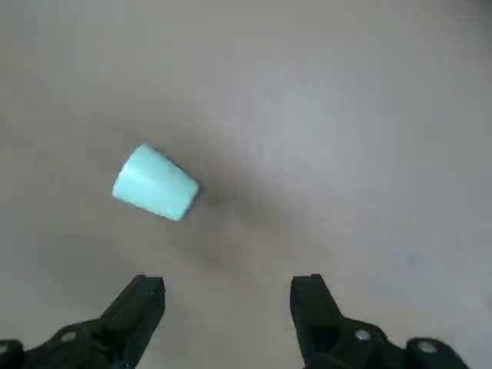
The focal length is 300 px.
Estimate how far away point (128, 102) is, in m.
0.395
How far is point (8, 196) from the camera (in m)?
0.422
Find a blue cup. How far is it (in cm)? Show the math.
Location: (151, 182)
Edges: (123, 167), (192, 201)
Apparent size = √((192 - 123)² + (201 - 167)²) = 77 px
Actual size ≈ 8.9 cm
Distance from the camera = focal length × actual size / apparent size = 300 × 8.9 / 77 = 34.7 cm
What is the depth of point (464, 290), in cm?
41.1
